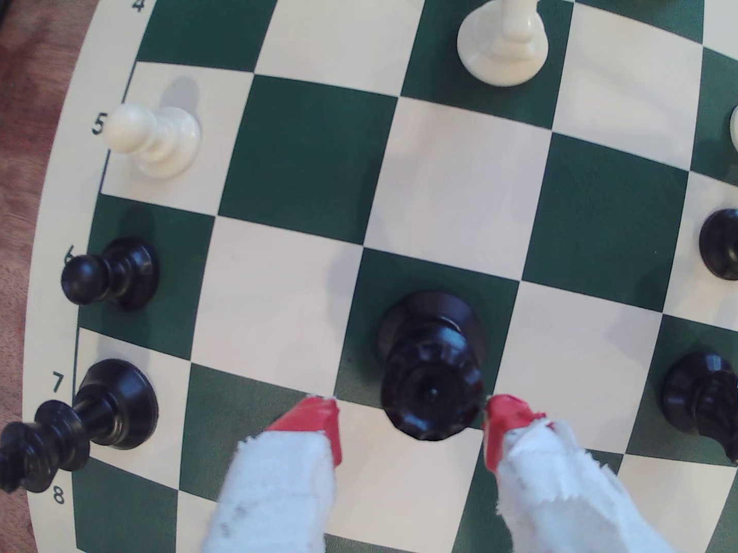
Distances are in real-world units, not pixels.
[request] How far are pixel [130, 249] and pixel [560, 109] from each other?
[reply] I'd say 107 mm.
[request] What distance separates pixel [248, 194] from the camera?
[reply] That's 146 mm.
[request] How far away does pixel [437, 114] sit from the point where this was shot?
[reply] Roughly 141 mm from the viewpoint.
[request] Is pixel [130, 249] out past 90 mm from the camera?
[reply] Yes.
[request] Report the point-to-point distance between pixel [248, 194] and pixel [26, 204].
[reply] 72 mm or so.
